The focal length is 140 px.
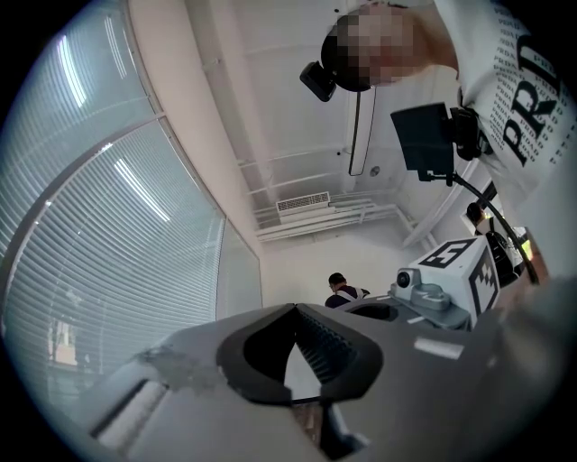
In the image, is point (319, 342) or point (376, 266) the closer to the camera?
point (319, 342)

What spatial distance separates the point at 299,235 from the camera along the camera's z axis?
2.719 m

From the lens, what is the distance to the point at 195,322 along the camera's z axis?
2.093 feet

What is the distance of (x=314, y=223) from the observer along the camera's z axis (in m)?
2.402

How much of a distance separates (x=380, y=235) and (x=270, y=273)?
8.160 feet

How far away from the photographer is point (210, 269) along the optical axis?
961 millimetres

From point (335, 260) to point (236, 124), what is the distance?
2.633 metres

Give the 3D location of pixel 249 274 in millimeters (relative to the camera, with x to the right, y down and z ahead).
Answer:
(-544, 591, 1745)

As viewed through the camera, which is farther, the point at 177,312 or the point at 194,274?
the point at 194,274

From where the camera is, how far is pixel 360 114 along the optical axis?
2.977ft

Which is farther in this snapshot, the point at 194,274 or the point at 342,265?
the point at 342,265

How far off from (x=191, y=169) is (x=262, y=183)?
1.396 metres

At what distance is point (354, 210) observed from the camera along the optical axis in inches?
95.33

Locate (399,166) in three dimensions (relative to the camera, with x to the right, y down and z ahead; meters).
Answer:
(2.114, -1.241, 2.053)

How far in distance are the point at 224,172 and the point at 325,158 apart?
4.931 ft

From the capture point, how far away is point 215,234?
44.36 inches

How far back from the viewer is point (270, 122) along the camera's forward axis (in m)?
1.441

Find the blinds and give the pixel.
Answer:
(108, 261)
